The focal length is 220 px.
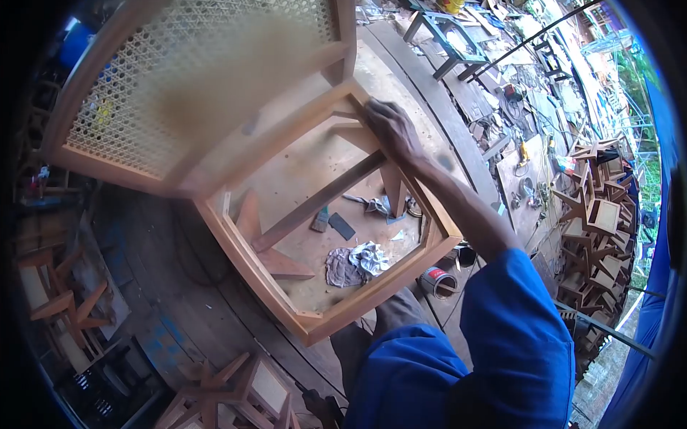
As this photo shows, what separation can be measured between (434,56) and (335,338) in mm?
2178

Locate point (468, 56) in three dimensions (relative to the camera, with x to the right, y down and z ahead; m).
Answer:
(0.883, -1.129, 1.089)

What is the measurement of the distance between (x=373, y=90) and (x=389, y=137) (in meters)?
0.67

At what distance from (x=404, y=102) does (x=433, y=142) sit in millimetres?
232

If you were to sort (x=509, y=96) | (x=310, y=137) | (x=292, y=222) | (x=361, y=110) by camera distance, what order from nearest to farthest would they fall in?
(x=361, y=110), (x=292, y=222), (x=310, y=137), (x=509, y=96)

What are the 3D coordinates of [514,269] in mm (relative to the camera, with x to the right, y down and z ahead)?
(237, 75, 234)

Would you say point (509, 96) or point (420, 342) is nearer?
point (420, 342)

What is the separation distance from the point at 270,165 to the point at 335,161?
0.946 ft

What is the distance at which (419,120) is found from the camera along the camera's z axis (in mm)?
933

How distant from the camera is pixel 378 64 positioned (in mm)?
899

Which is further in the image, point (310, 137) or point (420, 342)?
point (310, 137)

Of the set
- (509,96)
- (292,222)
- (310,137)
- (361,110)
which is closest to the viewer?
(361,110)

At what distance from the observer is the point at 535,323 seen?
14.9cm

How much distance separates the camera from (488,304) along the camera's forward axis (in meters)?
0.23

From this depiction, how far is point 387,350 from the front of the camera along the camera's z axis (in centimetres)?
45.4

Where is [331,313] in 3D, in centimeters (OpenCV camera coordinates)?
(-3.0, 23.7, 49.6)

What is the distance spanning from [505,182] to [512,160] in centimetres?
28.0

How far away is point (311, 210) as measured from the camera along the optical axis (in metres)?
0.56

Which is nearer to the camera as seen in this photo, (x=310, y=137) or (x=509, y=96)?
(x=310, y=137)

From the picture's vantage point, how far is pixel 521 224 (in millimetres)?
1619

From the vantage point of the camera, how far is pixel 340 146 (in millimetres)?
922

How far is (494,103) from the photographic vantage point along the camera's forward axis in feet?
5.17

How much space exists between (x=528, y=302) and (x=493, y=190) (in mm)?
1549
